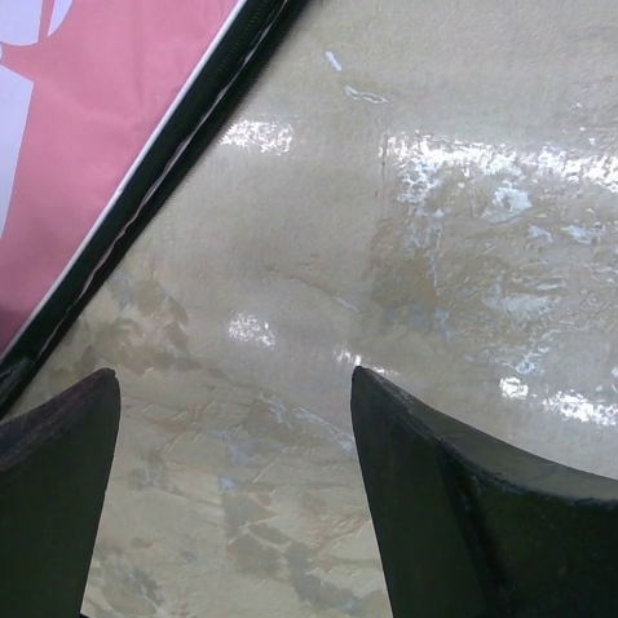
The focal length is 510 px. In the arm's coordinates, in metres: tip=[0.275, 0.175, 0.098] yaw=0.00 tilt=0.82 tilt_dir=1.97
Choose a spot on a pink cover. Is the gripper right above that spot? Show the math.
Pink cover: at (25, 106)
Spot straight below the gripper: (309, 334)
Gap right in the picture ≈ -0.133 m
Gap up in the picture ≈ 0.105 m
Picture right, in the arm's axes = (cos(yaw), sin(yaw)) = (cos(0.00), sin(0.00)) = (1.000, 0.000)
Picture up, in the arm's axes = (-sin(yaw), cos(yaw)) = (0.000, 1.000)
Move = gap right × picture right + gap up × picture up = -0.133 × (1.000, 0.000) + 0.105 × (0.000, 1.000) = (-0.133, 0.105) m
Target = tip + move = (0.275, 0.175) + (-0.133, 0.105) = (0.142, 0.280) m
Distance to move = √((-0.133)² + 0.105²) = 0.169 m
Lined up (within 0.02 m)? 0.169 ≥ 0.02, so no
